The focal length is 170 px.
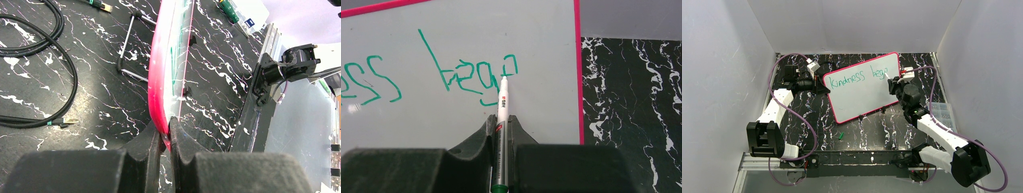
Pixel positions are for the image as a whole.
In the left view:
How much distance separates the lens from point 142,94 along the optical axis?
0.353 meters

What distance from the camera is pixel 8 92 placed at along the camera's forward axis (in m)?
0.248

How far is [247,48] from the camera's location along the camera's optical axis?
587 mm

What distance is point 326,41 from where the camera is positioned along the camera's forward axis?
0.682 metres

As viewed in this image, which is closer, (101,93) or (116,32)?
(101,93)

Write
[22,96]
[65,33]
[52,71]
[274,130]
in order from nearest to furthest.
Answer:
[22,96] < [52,71] < [65,33] < [274,130]

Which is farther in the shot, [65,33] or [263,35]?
[263,35]

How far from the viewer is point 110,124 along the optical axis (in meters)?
0.307

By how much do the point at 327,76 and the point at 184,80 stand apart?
1.305 feet

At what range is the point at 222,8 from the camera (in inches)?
22.24

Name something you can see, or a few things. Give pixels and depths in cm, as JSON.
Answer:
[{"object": "metal stand", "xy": [127, 40], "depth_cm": 36.2}]

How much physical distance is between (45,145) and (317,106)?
0.982 meters

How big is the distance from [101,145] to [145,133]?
0.224 meters

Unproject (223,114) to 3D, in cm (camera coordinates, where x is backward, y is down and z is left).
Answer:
(-45.3, 4.2, -14.7)

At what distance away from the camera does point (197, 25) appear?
0.489m

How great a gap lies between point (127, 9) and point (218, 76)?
28.4cm

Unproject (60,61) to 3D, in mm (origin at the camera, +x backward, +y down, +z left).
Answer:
(-291, -63, 180)

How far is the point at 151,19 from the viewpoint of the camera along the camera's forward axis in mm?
409
